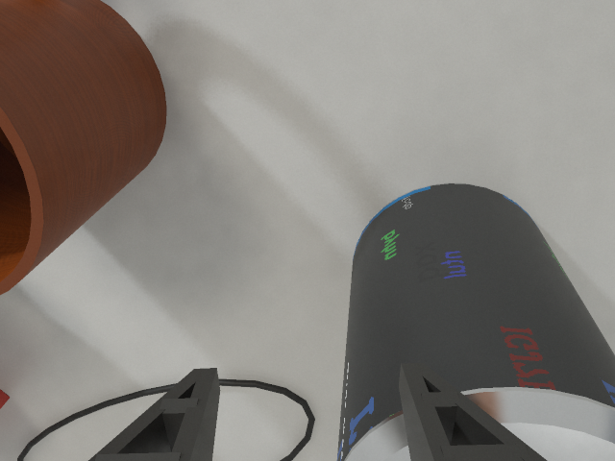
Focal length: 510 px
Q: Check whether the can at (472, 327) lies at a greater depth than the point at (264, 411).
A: Nope.
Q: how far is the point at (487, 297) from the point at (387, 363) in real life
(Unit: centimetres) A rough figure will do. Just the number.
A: 3
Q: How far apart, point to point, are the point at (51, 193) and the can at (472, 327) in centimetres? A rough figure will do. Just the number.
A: 10
